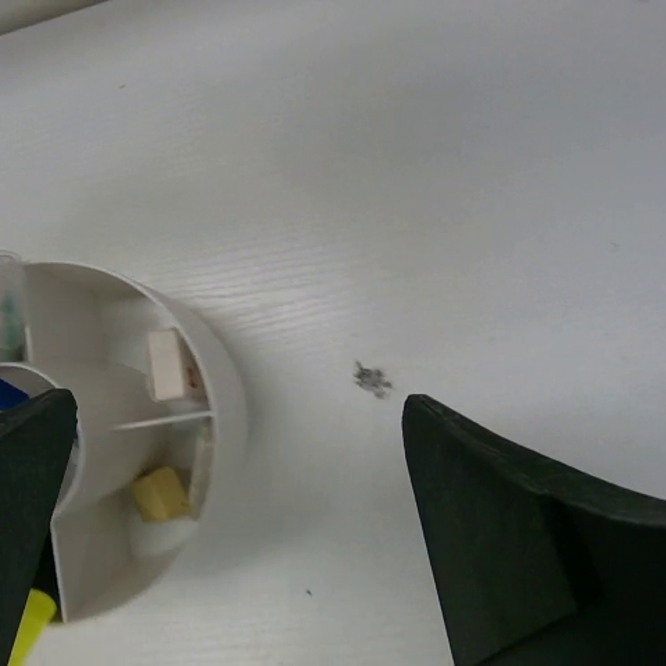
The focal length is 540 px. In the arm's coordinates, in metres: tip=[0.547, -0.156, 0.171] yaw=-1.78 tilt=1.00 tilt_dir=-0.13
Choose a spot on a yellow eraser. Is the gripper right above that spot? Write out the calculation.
Yellow eraser: at (160, 496)
Where the gripper would land: (280, 404)
Error right in the image: about -0.051 m
Error up in the image: about -0.043 m
Image right, in the arm's axes = (cos(yaw), sin(yaw)) = (cos(-1.78), sin(-1.78)) = (-0.208, -0.978)
Image up, in the arm's axes = (-sin(yaw), cos(yaw)) = (0.978, -0.208)
Move = error right * image right + error up * image up = -0.051 * (-0.208, -0.978) + (-0.043) * (0.978, -0.208) = (-0.031, 0.059) m
Target = tip + move = (0.547, -0.156) + (-0.031, 0.059) = (0.516, -0.097) m
Distance to move = sqrt((-0.031)^2 + 0.059^2) = 0.067 m
Lined up (within 0.02 m)? 0.067 >= 0.02, so no
